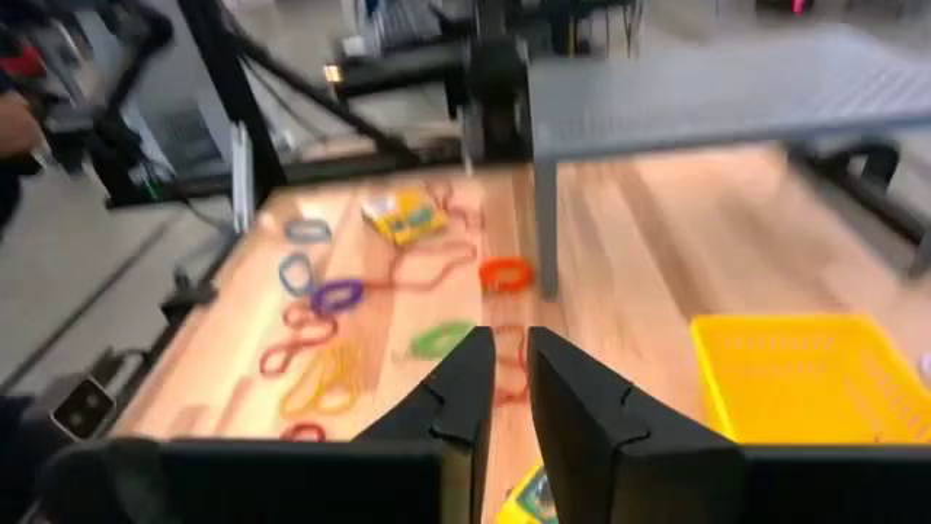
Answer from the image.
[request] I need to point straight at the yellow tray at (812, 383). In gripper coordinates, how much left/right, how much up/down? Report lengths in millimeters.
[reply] right 226 mm; down 133 mm
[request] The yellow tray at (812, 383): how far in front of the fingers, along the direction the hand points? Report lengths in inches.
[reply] 6.9 in
